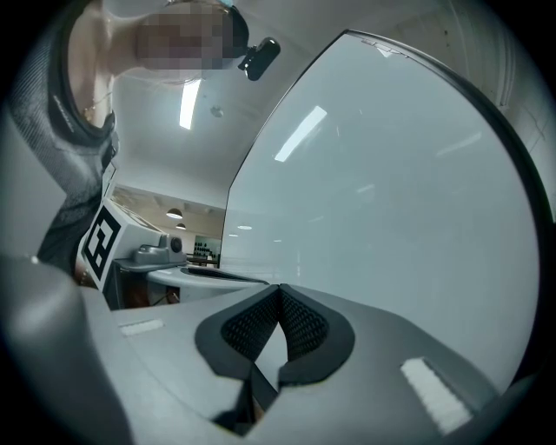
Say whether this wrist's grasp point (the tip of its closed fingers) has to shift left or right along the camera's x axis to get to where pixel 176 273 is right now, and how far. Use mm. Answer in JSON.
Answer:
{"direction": "left", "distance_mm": 83}

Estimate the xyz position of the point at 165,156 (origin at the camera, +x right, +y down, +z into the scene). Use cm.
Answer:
(-218.3, -123.4, 188.1)

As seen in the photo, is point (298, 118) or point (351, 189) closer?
point (351, 189)

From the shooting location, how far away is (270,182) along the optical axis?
0.378m

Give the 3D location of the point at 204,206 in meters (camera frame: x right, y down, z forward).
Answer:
(-1.612, -0.324, 2.574)

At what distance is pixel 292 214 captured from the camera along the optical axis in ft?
0.866

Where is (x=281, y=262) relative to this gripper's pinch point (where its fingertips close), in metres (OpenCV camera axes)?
(0.009, 0.032, 0.162)

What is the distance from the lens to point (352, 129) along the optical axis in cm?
15.9

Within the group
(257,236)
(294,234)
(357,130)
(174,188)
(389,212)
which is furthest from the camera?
(174,188)

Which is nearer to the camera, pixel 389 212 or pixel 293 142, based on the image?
pixel 389 212

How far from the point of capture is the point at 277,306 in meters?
0.098

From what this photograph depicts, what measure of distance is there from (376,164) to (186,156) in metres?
2.902

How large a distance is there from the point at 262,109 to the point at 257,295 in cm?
212.8

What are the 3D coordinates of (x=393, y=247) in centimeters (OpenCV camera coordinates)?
(11.1, 2.5, 10.4)

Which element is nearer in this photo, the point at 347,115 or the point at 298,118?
the point at 347,115

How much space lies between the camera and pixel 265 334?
83 mm

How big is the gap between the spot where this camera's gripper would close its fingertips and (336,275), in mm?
95

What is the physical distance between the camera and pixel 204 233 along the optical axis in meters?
4.854

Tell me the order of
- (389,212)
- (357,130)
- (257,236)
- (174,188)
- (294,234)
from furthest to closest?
1. (174,188)
2. (257,236)
3. (294,234)
4. (357,130)
5. (389,212)

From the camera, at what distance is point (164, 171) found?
2065 millimetres

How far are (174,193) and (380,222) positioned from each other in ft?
10.030

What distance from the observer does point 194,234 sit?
4725mm

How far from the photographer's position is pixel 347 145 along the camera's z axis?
16.7 centimetres

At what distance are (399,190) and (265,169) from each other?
403mm

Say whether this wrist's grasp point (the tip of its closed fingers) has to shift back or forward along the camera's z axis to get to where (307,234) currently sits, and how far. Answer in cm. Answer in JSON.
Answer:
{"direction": "forward", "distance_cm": 11.2}

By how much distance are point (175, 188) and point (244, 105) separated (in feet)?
6.595
